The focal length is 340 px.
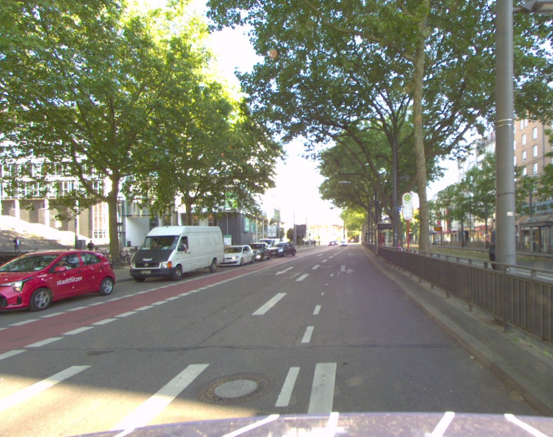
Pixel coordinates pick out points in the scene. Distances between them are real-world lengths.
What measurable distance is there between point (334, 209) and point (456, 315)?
38.5 m

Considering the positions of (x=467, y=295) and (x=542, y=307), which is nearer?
(x=542, y=307)

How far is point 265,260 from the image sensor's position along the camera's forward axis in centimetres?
3044

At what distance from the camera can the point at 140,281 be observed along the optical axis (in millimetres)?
15854

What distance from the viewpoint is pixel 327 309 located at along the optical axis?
8007 millimetres

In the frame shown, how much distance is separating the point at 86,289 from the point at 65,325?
291cm

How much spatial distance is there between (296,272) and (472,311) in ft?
42.8

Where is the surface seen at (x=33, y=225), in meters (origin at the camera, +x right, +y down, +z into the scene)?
(-40.63, 1.69, 66.83)

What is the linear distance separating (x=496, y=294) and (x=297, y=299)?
584 cm

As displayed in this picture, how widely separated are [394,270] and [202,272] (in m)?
11.4

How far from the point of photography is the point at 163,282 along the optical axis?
16556 millimetres

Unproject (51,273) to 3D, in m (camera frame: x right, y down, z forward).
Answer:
(-5.73, 1.48, 9.99)

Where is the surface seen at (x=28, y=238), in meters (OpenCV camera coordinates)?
(-35.22, 3.27, 56.76)

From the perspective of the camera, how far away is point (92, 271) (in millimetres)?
11249

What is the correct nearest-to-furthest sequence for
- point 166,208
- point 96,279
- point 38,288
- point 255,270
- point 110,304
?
1. point 38,288
2. point 110,304
3. point 96,279
4. point 255,270
5. point 166,208

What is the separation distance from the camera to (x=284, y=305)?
880 centimetres

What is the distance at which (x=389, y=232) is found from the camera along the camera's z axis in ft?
84.8

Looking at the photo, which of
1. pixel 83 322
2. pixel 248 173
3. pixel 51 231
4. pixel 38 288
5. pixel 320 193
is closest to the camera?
pixel 83 322

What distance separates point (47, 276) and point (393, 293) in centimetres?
935

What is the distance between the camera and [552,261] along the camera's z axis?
19767mm

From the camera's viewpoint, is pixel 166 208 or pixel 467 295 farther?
pixel 166 208

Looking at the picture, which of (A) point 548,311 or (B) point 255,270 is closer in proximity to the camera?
(A) point 548,311

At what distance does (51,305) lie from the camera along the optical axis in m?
9.78
